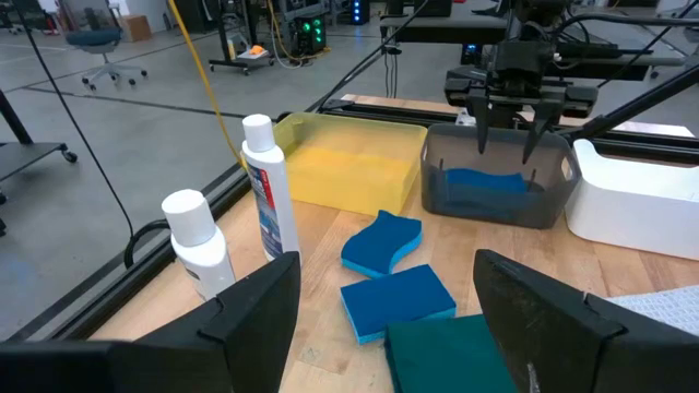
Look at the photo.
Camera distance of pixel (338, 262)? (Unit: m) approx. 0.428 meters
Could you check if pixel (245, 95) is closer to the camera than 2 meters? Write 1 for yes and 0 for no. 0
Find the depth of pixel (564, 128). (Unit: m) approx. 0.686 meters
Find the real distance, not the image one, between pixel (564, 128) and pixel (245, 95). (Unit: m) approx. 3.469 meters
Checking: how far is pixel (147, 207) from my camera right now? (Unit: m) approx. 2.047 meters
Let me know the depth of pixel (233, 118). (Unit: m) approx. 3.165 meters
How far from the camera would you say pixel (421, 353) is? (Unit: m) approx. 0.301 meters
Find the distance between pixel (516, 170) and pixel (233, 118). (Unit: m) approx. 3.019 meters
